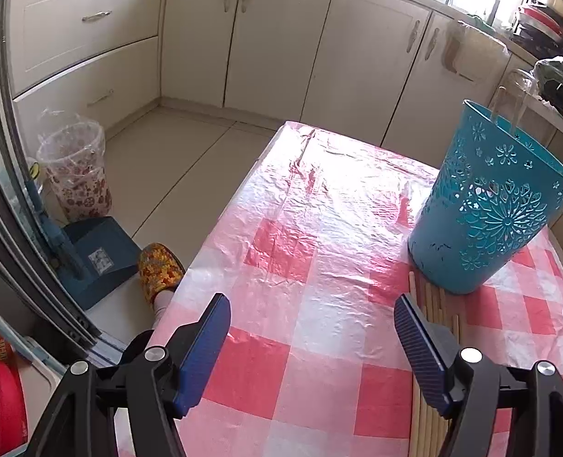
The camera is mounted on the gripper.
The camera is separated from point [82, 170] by 611 mm.
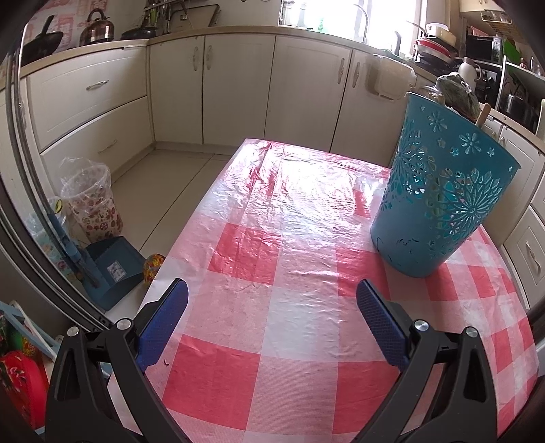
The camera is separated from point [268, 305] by 147 mm.
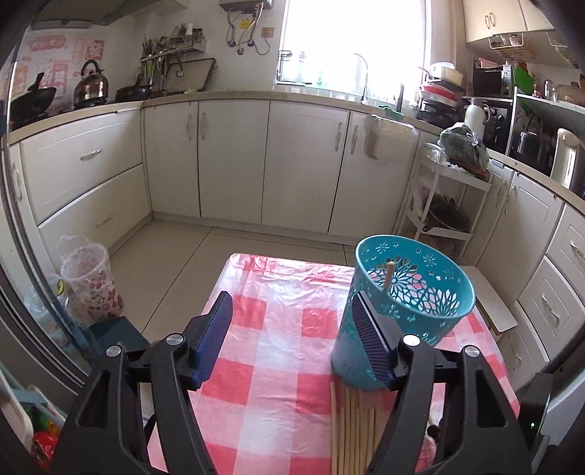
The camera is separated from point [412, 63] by 1120 mm.
